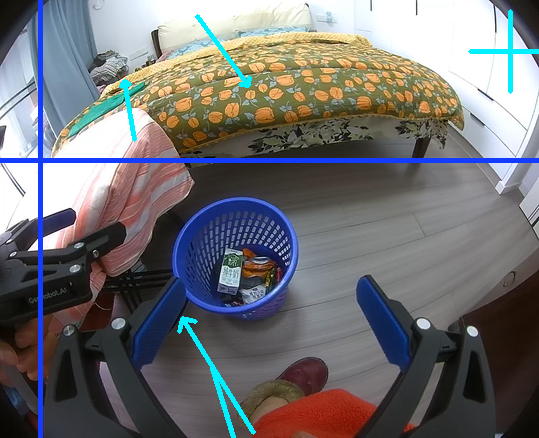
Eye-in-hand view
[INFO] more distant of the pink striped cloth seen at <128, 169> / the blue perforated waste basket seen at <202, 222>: The blue perforated waste basket.
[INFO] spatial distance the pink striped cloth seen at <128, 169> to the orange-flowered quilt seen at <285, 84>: 18.1 inches.
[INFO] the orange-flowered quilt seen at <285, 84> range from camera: 19.0 inches.
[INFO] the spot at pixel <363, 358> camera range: 17.3 inches.
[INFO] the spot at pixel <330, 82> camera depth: 18.9 inches.
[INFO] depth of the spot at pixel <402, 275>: 21.9 inches.
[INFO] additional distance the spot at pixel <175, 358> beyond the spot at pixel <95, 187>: 10.6 inches.
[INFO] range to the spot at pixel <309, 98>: 19.1 inches.
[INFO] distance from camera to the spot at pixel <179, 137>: 20.5 inches.
